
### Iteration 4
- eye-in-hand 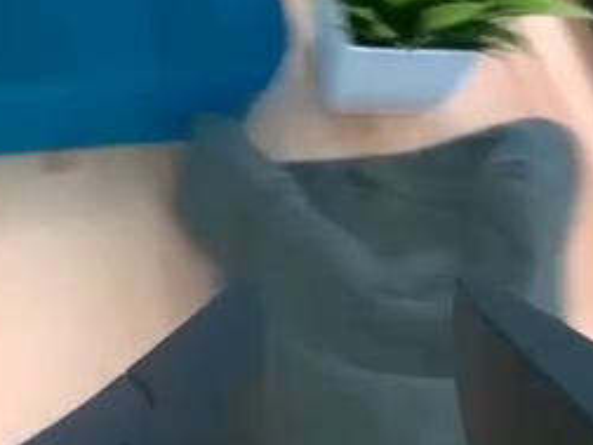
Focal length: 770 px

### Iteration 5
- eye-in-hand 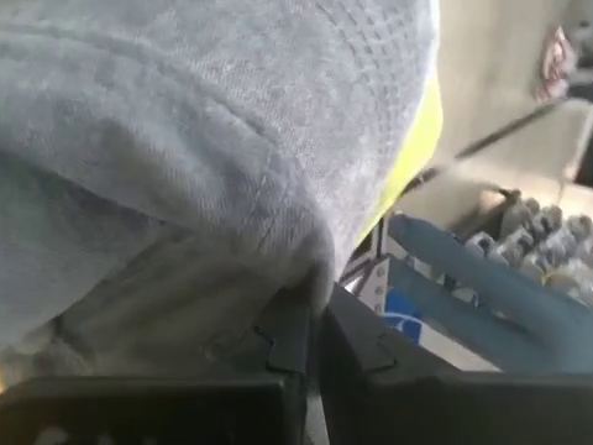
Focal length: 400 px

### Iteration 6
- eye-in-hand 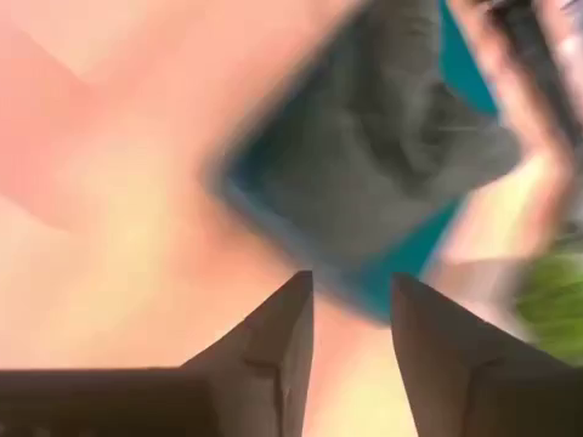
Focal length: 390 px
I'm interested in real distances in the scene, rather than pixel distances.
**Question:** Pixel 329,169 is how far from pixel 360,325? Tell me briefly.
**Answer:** Around 16.5 cm, point to point.

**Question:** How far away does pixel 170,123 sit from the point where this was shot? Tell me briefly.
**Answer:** Approximately 27.2 cm.

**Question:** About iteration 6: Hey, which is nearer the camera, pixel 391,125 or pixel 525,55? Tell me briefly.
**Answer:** Pixel 391,125 is closer.

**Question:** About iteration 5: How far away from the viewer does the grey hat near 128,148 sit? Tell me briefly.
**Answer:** Maybe 7.8 cm.

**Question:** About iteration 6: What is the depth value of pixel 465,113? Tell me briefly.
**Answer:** Around 26.3 cm.

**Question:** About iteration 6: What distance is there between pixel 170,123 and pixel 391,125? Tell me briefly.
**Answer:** Best guess: 14.8 cm.

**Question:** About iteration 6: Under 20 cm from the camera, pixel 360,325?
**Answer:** no

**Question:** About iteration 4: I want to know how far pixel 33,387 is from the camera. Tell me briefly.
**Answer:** 30.4 cm or so.

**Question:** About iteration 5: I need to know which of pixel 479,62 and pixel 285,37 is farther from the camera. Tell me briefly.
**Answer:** Pixel 479,62 is further away.

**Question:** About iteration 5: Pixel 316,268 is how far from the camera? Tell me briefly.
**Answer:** The depth is 9.7 cm.

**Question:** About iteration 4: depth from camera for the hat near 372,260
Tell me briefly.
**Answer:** Somewhere near 29.2 cm.

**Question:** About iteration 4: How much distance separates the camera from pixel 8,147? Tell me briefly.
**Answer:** It's roughly 32.9 cm from the lens.

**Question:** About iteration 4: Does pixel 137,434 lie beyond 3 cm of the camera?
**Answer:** yes

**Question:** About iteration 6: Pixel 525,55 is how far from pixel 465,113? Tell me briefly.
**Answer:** My estimate is 34.1 cm.

